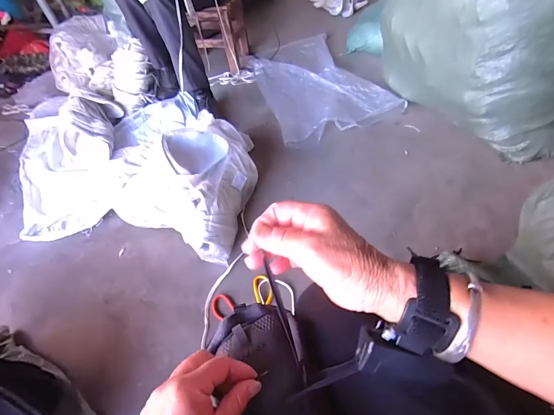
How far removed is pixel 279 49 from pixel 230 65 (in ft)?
0.939

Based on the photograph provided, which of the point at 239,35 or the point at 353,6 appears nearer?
the point at 239,35

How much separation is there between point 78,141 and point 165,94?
458 millimetres

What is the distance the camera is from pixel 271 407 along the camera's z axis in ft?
1.010

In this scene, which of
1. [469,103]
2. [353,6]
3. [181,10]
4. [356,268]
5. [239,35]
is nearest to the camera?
[356,268]

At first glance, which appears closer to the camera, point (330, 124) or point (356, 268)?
point (356, 268)

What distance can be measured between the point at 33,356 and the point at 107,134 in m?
0.855

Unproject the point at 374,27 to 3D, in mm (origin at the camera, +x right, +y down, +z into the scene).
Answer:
(497, -911, 1556)

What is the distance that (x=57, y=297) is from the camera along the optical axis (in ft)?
3.096

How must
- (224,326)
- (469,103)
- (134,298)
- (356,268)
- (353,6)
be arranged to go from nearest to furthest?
(356,268)
(224,326)
(134,298)
(469,103)
(353,6)

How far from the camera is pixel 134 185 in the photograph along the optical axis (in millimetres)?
971

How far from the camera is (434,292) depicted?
0.208 metres

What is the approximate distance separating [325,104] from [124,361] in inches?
46.52

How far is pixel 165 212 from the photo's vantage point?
923 mm

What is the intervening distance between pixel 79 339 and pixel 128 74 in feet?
3.825

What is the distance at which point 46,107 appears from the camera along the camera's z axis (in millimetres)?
1710

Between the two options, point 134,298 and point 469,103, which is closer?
point 134,298

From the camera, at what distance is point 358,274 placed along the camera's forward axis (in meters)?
0.220

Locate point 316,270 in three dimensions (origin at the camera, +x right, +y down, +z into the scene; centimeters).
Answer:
(3.0, 4.7, 23.5)

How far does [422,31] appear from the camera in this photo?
1.030m

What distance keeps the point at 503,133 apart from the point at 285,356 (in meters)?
1.100

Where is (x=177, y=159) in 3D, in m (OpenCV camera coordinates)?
(-0.279, -0.136, 0.907)

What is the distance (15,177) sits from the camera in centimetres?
133.2
